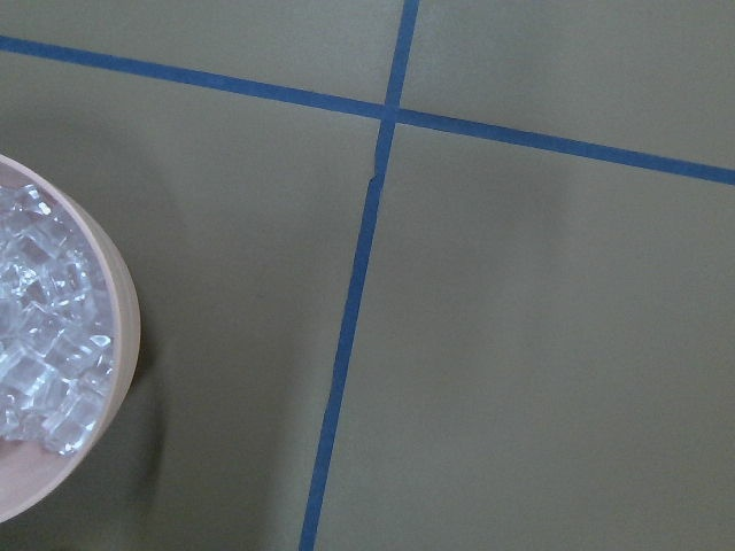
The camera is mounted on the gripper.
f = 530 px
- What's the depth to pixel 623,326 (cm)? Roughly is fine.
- I'd say 36 cm.
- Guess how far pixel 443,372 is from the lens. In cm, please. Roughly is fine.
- It's 36 cm away.
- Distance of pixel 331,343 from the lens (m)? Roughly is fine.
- Close to 0.36 m.
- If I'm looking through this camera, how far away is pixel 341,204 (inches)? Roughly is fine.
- The depth is 14 in.
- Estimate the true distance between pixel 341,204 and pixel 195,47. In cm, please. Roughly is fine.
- Approximately 15 cm.
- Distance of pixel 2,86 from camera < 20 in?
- yes
